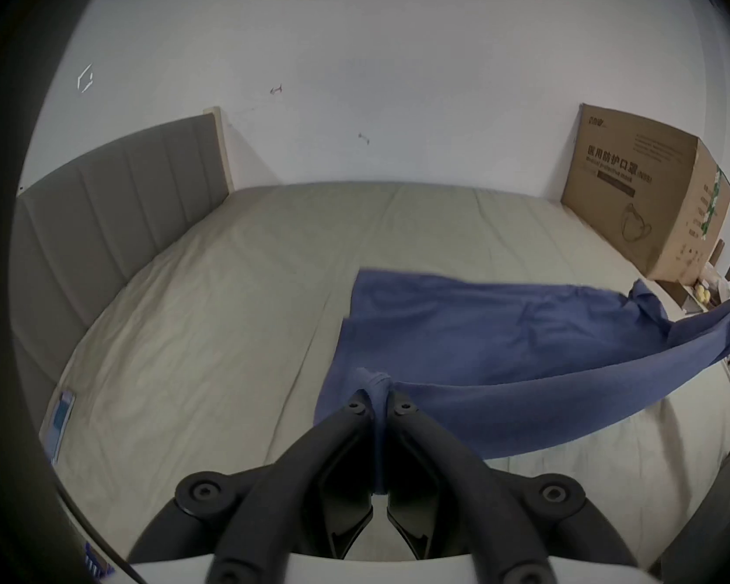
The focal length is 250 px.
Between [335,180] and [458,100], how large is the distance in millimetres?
578

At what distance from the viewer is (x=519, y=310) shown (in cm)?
34.5

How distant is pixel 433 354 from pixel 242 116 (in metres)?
1.072

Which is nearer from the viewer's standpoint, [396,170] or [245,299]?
[245,299]

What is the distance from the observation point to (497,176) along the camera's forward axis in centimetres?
85.8

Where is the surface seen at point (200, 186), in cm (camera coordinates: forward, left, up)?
(70.8, 59.4, 36.8)

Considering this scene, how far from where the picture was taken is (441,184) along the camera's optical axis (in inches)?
34.44

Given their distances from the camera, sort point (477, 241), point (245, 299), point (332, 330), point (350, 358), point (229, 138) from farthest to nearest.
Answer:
point (229, 138)
point (477, 241)
point (245, 299)
point (332, 330)
point (350, 358)

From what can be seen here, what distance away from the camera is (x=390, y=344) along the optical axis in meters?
0.318

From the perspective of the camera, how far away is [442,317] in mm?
348

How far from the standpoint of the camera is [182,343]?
320mm

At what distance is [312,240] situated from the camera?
0.539 meters

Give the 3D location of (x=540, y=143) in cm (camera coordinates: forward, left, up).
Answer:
(73.1, -72.2, 61.9)

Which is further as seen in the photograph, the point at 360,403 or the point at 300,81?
the point at 300,81

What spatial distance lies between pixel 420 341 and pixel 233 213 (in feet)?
2.350

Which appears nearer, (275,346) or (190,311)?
(275,346)

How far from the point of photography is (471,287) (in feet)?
1.305

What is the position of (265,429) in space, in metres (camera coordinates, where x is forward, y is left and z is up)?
(0.234, 0.112, -0.151)

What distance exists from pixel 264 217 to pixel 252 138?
18.23 inches

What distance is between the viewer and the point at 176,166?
56.8 centimetres

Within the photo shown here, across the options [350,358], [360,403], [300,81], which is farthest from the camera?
[300,81]

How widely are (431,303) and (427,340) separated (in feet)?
0.230

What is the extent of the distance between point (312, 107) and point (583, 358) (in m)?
1.055
